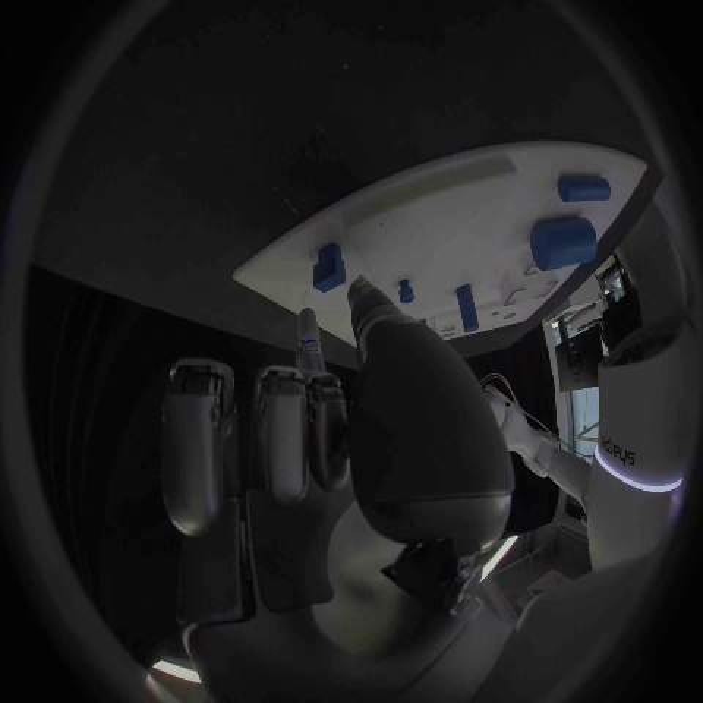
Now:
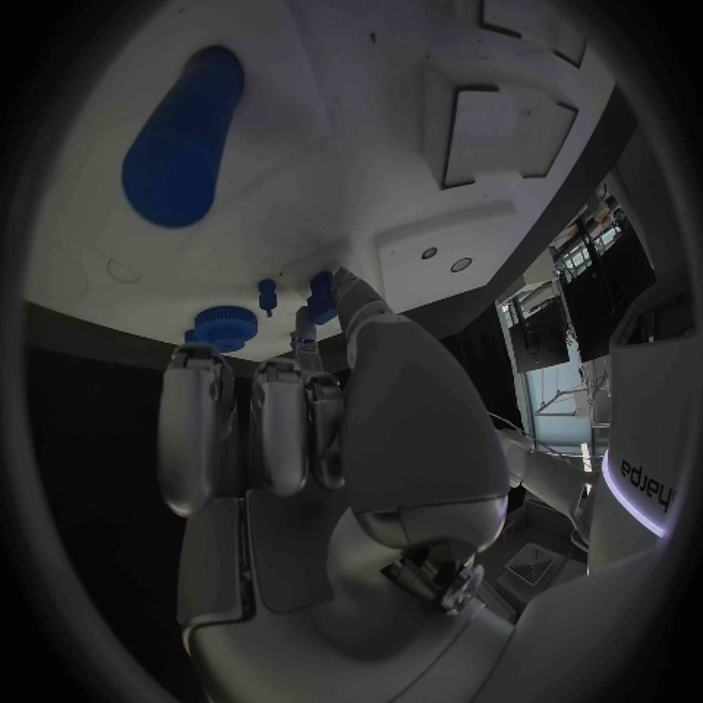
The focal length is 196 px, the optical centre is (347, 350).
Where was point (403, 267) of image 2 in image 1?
[482, 319]
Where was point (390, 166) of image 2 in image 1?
[487, 293]
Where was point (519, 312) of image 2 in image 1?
[564, 332]
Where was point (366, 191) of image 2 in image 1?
[477, 299]
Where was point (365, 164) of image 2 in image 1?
[480, 293]
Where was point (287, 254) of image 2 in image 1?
[440, 314]
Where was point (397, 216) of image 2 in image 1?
[485, 303]
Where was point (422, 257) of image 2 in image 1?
[491, 316]
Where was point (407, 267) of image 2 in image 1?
[483, 319]
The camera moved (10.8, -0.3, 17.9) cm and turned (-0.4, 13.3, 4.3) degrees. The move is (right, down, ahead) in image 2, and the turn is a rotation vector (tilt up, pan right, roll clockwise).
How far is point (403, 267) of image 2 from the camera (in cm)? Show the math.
Match in image 1: (482, 319)
Lens distortion: too large to triangulate
Depth ≈ 15.3 cm
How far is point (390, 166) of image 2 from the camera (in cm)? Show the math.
Match in image 1: (487, 293)
Lens distortion: too large to triangulate
Depth ≈ 7.8 cm
